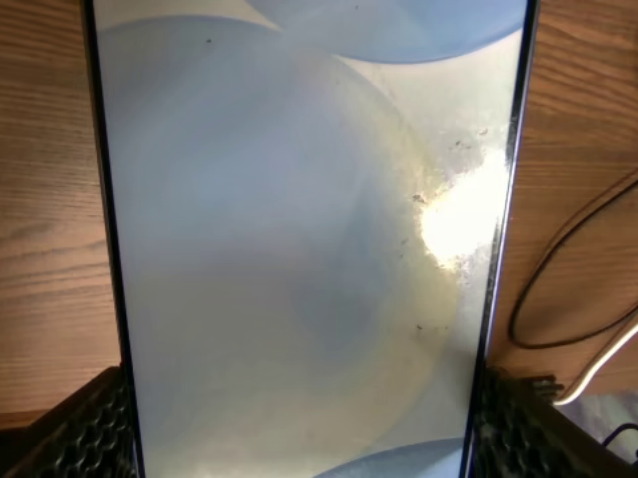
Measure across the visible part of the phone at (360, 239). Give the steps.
Physical size ≈ 7.7 cm
Endpoints: (108, 239), (503, 239)
Size in the image = 503 − 108 = 395 px
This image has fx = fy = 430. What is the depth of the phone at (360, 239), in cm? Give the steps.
Depth = focal length × physical size ÷ size in the image = 430 × 7.7 ÷ 395 = 8.4 cm
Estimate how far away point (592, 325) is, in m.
0.498
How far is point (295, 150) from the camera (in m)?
0.078
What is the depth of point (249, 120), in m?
0.076
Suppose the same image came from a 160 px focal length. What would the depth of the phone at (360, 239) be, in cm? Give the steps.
Depth = focal length × physical size ÷ size in the image = 160 × 7.7 ÷ 395 = 3.1 cm
